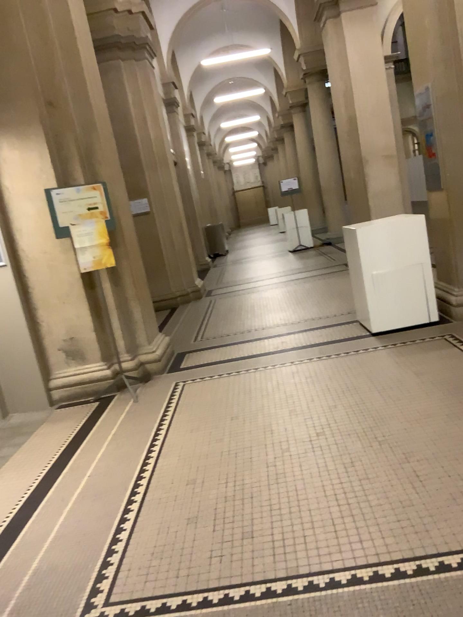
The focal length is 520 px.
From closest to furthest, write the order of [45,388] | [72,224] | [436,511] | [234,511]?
[436,511]
[234,511]
[72,224]
[45,388]

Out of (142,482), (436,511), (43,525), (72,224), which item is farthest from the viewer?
(72,224)

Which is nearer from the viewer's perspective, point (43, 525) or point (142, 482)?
point (43, 525)

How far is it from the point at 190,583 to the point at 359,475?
968 millimetres

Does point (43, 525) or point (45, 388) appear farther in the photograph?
point (45, 388)

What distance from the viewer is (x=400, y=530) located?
6.82 feet

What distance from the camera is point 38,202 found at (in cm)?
438

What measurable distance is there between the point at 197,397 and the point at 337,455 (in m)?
1.52

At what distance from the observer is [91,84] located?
4.53 m

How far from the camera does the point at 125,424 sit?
378 cm

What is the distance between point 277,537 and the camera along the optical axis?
2.19 metres

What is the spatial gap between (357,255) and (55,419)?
300cm

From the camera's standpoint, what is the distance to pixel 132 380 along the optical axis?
4758 mm

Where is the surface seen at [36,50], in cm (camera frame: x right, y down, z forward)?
(-162, -212, 427)

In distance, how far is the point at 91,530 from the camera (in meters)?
2.51

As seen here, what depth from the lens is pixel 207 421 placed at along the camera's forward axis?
352 cm

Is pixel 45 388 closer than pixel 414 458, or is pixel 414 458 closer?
pixel 414 458

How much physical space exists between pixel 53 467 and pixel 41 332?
5.19ft

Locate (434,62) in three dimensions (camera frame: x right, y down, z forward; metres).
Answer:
(1.74, -2.11, 4.47)

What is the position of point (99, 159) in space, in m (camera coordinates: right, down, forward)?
(-1.19, -1.32, 4.61)

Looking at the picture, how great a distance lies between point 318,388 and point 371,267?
56.3 inches

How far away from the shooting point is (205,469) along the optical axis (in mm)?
2877

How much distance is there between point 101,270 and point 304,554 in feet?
10.7
